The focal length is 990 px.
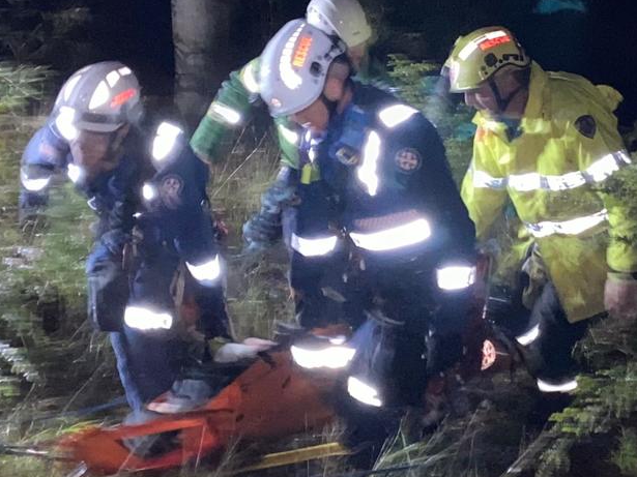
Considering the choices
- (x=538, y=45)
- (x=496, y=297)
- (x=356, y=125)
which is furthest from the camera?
(x=538, y=45)

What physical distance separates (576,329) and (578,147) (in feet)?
2.86

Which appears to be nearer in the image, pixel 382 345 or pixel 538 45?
pixel 382 345

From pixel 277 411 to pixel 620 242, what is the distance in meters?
1.60

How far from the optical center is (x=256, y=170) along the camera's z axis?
5934 mm

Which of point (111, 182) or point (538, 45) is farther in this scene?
point (538, 45)

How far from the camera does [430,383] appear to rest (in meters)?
4.21

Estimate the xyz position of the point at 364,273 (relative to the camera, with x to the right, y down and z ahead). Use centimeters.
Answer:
(19, 14, 405)

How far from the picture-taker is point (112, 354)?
4902 mm

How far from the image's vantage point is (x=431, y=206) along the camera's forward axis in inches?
148

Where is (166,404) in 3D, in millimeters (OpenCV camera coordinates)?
(-642, 699, 4188)

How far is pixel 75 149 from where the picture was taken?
4010mm

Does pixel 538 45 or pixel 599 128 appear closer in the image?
pixel 599 128

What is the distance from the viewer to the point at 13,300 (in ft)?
14.8

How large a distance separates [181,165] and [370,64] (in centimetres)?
155

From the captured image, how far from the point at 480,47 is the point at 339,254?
1.20m

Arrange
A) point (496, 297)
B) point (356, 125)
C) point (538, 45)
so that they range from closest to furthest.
point (356, 125), point (496, 297), point (538, 45)

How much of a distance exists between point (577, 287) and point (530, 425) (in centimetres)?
74

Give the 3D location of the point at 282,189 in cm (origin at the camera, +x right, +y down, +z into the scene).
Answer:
(-18, -24, 481)

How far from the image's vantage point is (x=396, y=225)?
377 cm

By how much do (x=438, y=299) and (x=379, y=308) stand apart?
9.6 inches

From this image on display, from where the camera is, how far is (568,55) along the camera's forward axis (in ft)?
25.5

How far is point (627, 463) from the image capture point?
163 inches
